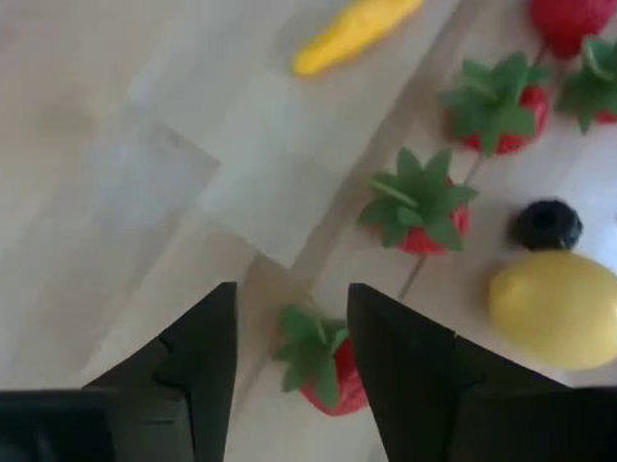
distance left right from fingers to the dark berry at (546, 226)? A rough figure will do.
I'd say 10 centimeters to the right.

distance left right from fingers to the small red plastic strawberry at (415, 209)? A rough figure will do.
I'd say 4 centimeters to the right.

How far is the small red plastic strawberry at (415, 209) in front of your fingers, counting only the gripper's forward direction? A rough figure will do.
Looks like 4 centimeters.

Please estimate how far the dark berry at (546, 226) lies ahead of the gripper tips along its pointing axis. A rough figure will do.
6 centimeters or so.

